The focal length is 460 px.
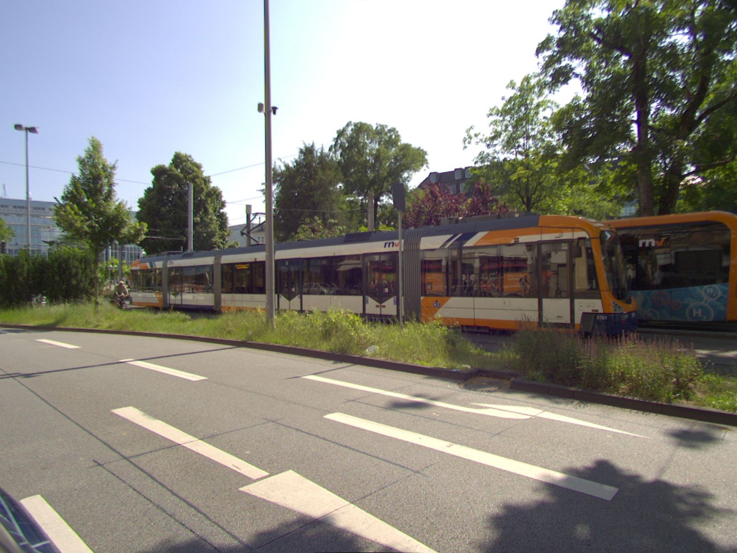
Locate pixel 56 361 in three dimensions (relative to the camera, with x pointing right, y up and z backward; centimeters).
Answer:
(-633, -166, -931)

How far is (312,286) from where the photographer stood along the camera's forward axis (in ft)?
69.6

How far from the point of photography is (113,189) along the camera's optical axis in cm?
1861

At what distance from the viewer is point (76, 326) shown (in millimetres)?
16435

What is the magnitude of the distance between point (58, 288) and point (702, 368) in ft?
82.0

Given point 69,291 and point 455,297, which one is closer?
point 455,297

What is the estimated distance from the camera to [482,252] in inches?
613

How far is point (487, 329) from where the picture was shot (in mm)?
13189

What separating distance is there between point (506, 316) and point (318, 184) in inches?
893

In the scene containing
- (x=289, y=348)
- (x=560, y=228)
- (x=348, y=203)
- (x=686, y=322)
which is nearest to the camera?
(x=289, y=348)

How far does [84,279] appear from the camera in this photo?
2265 cm

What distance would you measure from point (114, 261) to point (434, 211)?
162 ft

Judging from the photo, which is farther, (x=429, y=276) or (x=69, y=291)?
(x=69, y=291)

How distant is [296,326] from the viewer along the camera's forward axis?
36.9 feet

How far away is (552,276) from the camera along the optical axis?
1190cm

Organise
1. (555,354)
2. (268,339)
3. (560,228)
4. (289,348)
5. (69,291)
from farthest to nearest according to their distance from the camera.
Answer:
(69,291)
(560,228)
(268,339)
(289,348)
(555,354)

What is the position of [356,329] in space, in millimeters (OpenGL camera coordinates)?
(-244, -1069, -9614)

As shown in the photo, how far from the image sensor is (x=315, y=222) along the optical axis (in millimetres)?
33074

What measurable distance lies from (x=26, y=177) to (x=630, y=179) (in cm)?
3904

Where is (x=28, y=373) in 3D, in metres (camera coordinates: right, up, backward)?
(-5.75, -1.60, -7.78)

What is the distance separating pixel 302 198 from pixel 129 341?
2252 centimetres

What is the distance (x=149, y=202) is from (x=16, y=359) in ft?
139

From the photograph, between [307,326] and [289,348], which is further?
[307,326]
